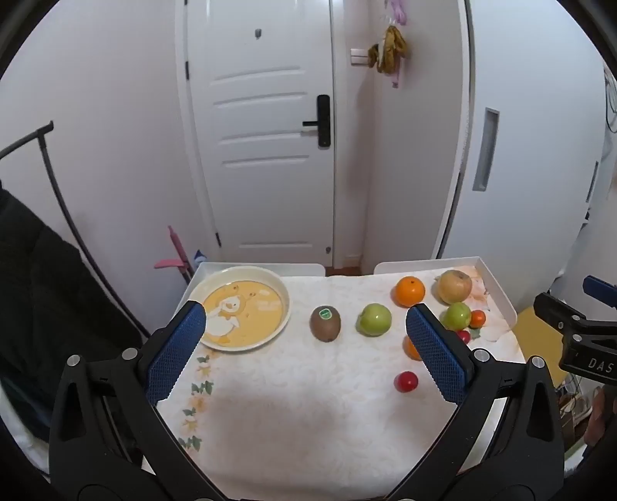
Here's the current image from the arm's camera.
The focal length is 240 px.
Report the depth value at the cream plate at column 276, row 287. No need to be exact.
18 inches

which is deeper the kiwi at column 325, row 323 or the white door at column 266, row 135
the white door

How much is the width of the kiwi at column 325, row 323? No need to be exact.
2 inches

